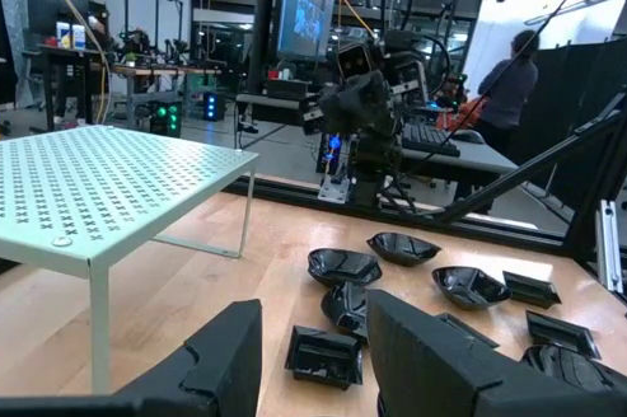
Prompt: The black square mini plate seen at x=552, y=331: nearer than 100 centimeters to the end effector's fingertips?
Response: Yep

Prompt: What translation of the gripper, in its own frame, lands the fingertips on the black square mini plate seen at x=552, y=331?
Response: Right 28.6 centimeters, down 18.9 centimeters and forward 27.5 centimeters

